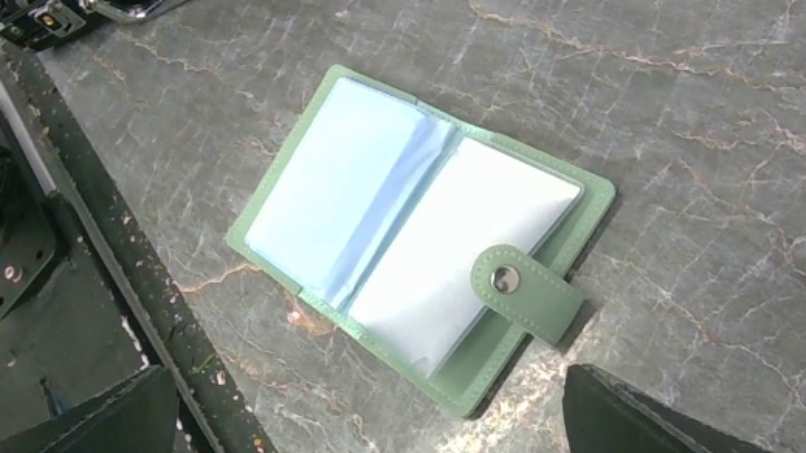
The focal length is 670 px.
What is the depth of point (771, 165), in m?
0.226
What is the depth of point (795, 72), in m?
0.230
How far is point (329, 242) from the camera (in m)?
0.297
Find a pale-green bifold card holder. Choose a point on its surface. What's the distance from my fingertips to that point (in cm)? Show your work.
Where the fingertips would meet: at (369, 379), depth ≈ 14.9 cm
Pale-green bifold card holder: at (417, 222), depth ≈ 27.8 cm
Forward = object depth − fingertip depth = 27.8 − 14.9 = 12.9 cm
Right of the fingertips ≈ 1.9 cm
Down from the fingertips ≈ -5.0 cm
Total distance = √(forward² + right² + down²) = √(12.9² + 1.9² + (-5.0)²) = 14.0 cm
